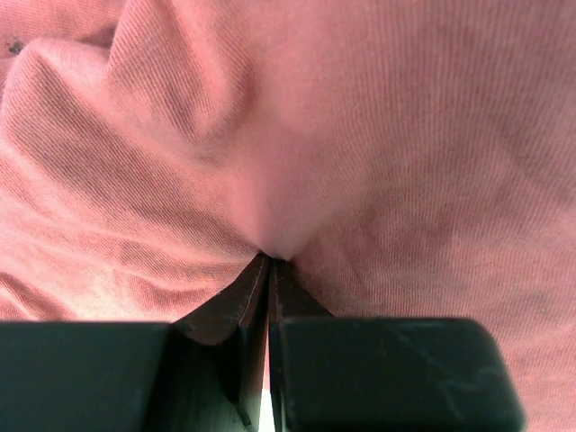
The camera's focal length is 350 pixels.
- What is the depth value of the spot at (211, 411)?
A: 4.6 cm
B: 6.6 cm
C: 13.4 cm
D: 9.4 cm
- A
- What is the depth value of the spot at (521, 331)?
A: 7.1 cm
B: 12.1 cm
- B
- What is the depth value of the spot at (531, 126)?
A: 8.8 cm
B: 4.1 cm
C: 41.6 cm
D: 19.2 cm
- A
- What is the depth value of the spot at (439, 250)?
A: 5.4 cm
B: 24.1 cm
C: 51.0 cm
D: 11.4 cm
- D
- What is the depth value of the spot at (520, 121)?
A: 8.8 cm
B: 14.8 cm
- A
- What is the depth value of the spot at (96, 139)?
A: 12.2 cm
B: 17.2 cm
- A
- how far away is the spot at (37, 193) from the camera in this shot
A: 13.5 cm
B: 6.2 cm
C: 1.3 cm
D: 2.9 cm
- A
